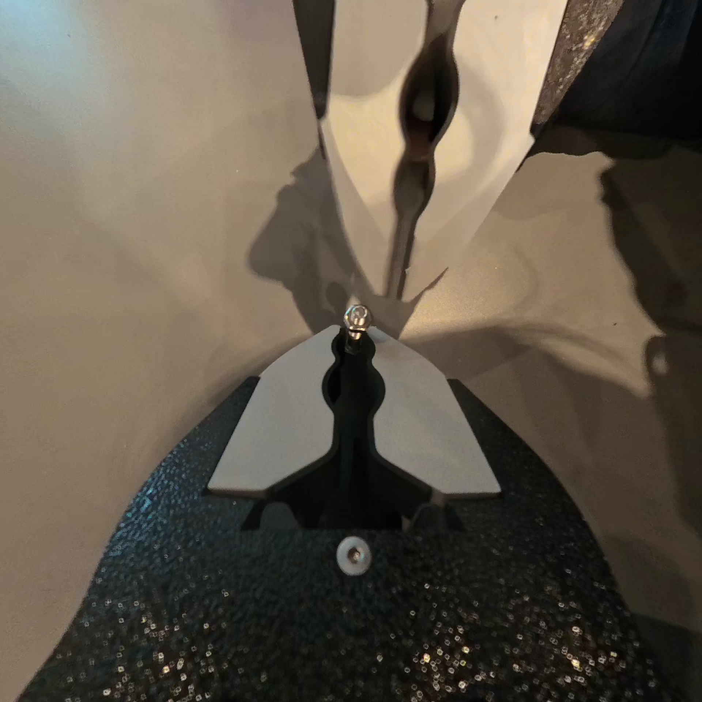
Is the point at (667,480) further back in the scene than the point at (564,9)?
=> yes
Is the point at (547,248) further back in the scene than the point at (82,579)?
=> yes
Is the point at (102,315) further back in the scene than the point at (155,111)?
=> no
